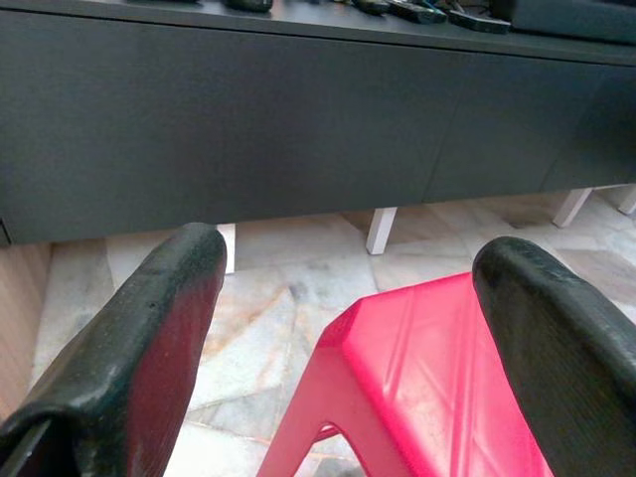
> Now determine: point (125,328) or point (453,319), which is farther from the camera?
point (453,319)
> Point (523,161) is how far from point (397,280) (centimetres)?
42.0 centimetres
> Depth comparison between point (397,280) and point (94,117): which is farther?
point (397,280)
> What distance separates point (94,117) from point (587,402) (centimetres)?
63.6 centimetres
> How far away from the viewer does point (523,161) sit (centimetres)?
96.3 centimetres
> Guess how far point (241,31) is from the lens. Measure in centimetres.
56.1 centimetres
> What's the distance from my viewpoint to point (587,402) (centimetres)?
6.3 centimetres
